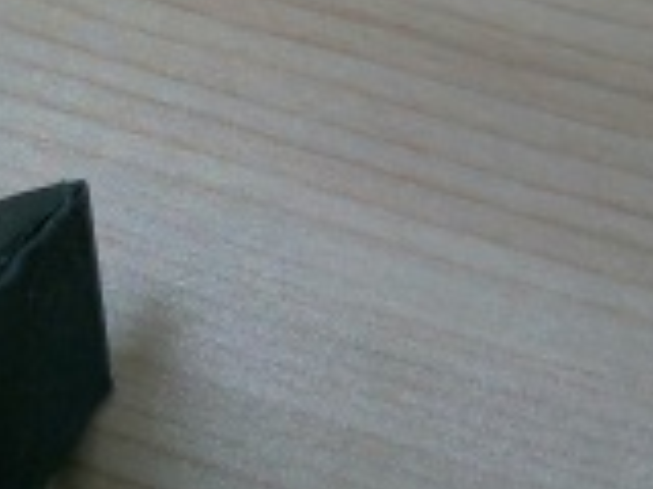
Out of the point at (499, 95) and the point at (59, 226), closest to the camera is the point at (59, 226).
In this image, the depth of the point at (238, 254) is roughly 10.5 centimeters.
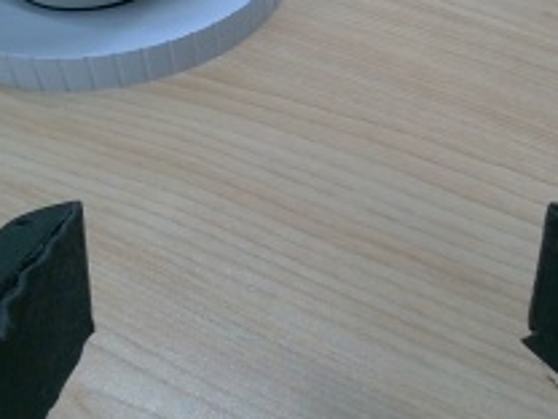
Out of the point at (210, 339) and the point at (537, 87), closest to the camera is the point at (210, 339).
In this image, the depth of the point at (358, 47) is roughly 23.4 centimeters.
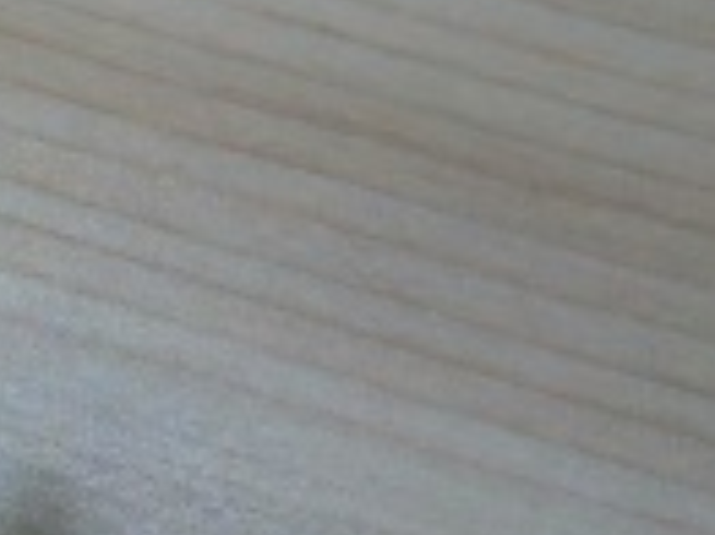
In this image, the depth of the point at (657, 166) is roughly 11.4 centimeters.
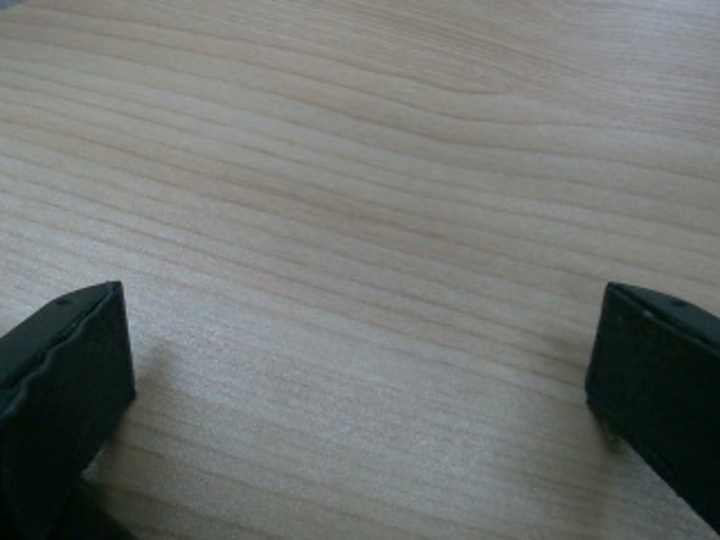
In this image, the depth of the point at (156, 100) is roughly 12.7 centimeters.
